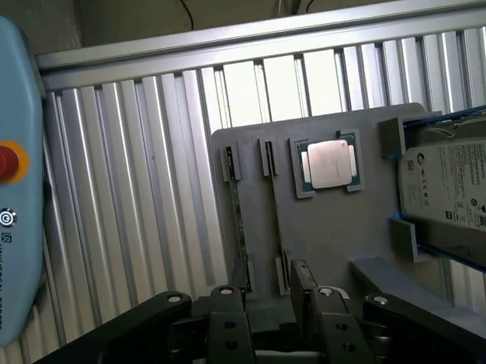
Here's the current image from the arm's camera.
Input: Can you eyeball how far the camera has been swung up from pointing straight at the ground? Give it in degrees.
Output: 2°.
